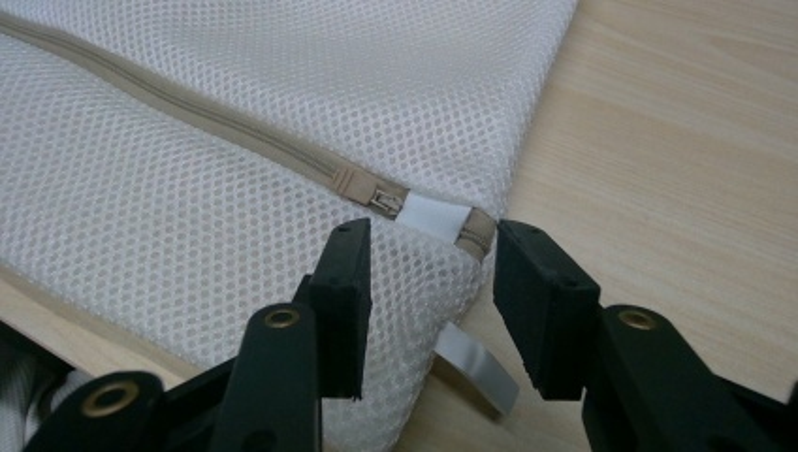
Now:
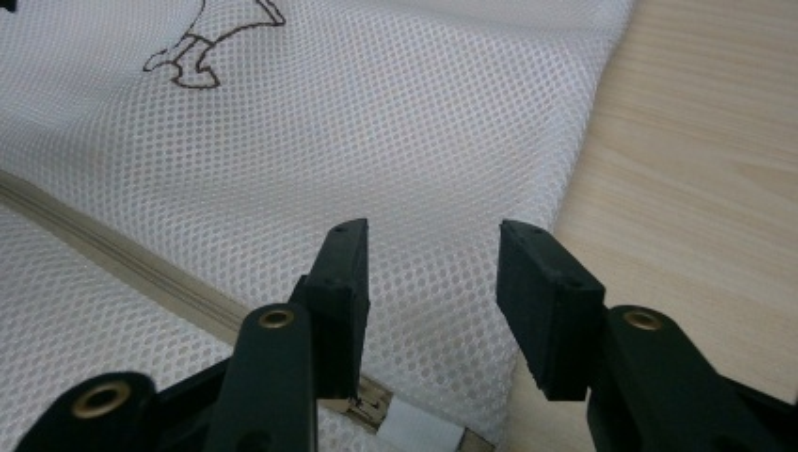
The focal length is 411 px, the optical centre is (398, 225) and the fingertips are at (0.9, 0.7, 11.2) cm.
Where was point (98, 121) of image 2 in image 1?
out of view
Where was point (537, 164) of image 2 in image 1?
[529, 37]
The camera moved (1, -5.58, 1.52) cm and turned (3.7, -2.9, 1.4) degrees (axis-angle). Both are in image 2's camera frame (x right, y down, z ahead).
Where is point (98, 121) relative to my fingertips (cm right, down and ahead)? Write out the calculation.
Match in image 1: out of view, so can't triangulate
Estimated depth ≈ 19.0 cm
Right of the camera ≈ -14.0 cm
Down from the camera ≈ -4.9 cm
From the fingertips = (right, down, depth) - fingertips = (-14.0, -4.9, 19.0) - (0.9, 0.7, 11.2) = (-14.9, -5.6, 7.8) cm
Between the fingers? no
